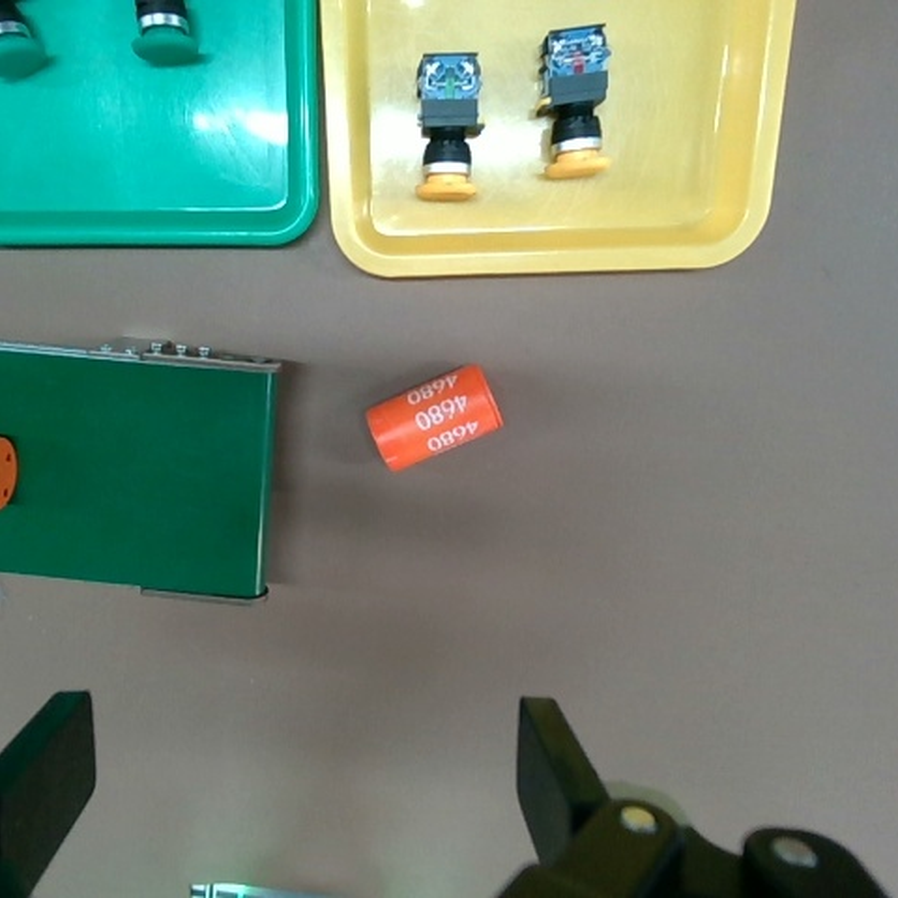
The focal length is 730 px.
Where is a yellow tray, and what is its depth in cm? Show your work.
Position in the image: (698, 66)
Edges: (328, 138), (777, 138)
Apparent size = 777 - 328 = 449 px
Physical size ≈ 26.4 cm
Distance from the camera = focal length · physical size / apparent size = 730 · 26.4 / 449 = 42.9 cm
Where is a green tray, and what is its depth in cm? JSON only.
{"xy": [107, 148], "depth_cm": 46.2}
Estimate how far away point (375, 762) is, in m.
0.588
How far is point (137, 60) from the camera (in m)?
0.447
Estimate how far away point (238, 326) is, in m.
0.492
